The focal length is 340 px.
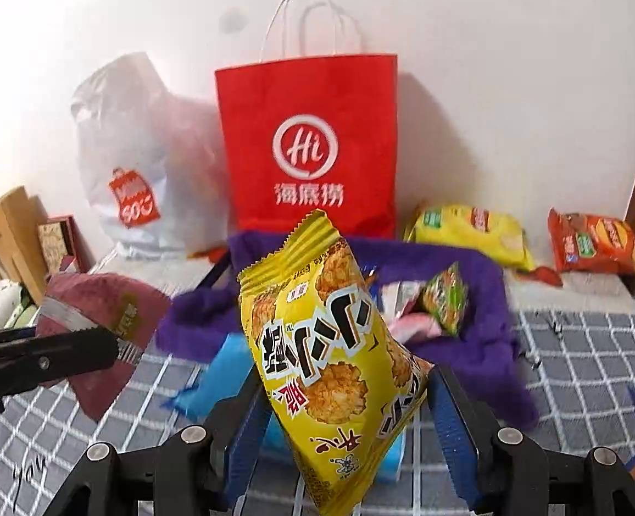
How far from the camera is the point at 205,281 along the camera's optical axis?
394 mm

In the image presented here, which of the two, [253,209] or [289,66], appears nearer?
[289,66]

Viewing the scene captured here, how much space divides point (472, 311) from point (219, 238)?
37.7cm

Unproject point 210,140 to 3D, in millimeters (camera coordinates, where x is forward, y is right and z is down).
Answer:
(505, -175, -188)

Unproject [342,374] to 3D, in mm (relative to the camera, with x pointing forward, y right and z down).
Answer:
(81, 6, 29)

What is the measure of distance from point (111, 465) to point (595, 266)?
57.5cm

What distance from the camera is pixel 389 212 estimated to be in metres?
0.43

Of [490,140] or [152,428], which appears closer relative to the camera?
[152,428]

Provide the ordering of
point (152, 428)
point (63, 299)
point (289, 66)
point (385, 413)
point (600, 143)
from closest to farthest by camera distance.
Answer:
point (385, 413)
point (63, 299)
point (152, 428)
point (289, 66)
point (600, 143)

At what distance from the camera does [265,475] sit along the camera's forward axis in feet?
0.71

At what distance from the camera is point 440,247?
0.41 m

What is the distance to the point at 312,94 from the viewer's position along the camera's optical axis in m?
0.37

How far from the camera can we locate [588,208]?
0.45 m

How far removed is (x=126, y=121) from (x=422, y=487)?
1.700ft

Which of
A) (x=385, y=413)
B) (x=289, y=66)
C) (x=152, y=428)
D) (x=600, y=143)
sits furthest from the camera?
(x=600, y=143)

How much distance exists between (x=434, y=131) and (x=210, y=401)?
459 millimetres

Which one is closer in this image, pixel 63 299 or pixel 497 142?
pixel 63 299

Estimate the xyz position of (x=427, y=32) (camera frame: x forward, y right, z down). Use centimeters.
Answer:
(38.7, 14.5, -32.6)

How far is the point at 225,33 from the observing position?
43.7 cm

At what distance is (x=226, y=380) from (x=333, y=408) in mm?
176

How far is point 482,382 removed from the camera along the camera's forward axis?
238mm

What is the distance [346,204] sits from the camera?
43.8 centimetres

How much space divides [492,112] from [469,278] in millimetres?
263
